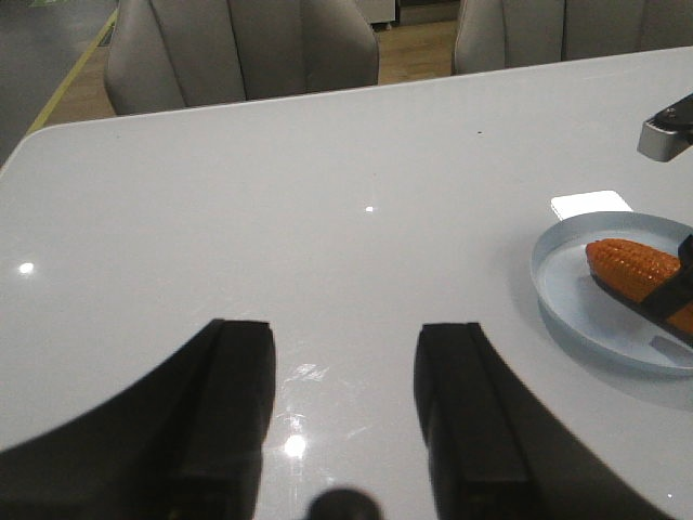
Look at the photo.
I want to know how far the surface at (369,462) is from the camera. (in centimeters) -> 36 cm
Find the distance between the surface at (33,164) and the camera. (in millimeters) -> 708 mm
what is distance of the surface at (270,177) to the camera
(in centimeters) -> 65 cm
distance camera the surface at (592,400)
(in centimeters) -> 38 cm
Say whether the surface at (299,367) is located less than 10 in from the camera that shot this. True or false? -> False
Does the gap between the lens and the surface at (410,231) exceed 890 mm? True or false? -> False
